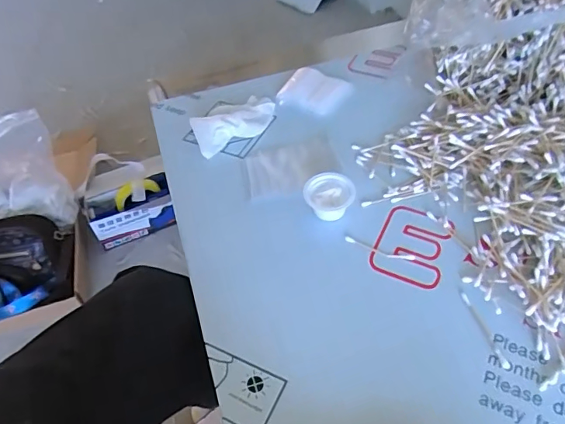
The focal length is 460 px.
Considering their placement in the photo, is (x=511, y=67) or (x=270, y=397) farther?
(x=511, y=67)

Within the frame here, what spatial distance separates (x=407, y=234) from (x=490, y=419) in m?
0.186

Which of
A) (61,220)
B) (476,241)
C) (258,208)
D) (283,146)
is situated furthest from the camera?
(61,220)

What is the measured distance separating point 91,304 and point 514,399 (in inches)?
14.59

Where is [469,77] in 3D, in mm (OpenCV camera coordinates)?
(232, -167, 577)

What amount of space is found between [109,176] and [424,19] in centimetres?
81.7

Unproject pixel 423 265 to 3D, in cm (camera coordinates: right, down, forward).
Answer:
(13.9, 5.3, 45.9)

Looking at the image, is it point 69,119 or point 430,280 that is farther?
point 69,119

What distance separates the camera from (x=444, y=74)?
1.889 feet

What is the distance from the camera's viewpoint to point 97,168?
1.159 meters

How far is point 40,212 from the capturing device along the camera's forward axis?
0.977 metres

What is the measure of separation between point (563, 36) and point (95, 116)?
1.257 metres

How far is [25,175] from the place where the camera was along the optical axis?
0.939 m

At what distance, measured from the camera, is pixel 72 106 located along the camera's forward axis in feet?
4.904

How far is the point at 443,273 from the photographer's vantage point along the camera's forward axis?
0.454 meters

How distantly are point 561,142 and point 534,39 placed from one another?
0.398ft

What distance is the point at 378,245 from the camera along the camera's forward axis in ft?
1.570

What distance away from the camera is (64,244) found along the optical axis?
3.200 feet

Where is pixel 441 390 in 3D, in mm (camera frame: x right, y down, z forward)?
(131, 147, 384)

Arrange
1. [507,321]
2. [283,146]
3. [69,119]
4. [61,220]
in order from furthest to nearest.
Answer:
[69,119] > [61,220] > [283,146] > [507,321]

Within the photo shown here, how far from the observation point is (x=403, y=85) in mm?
642

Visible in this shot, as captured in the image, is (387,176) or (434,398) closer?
(434,398)

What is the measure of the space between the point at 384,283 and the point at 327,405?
129 mm
